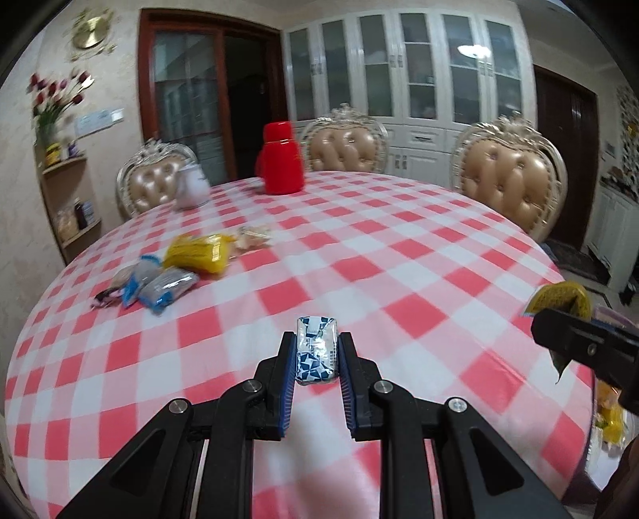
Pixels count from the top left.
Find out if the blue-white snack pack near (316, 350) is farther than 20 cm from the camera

no

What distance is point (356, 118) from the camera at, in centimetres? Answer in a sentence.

Seen from the camera, point (356, 118) lies at a depth of 124.5 cm.

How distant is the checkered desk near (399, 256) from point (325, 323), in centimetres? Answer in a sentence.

From point (325, 323) to the checkered desk near (399, 256) it is 28.8 cm.

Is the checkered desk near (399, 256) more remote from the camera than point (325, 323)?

yes

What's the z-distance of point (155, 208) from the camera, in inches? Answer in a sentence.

The depth of point (155, 208) is 35.3 in.

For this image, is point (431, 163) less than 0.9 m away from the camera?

no

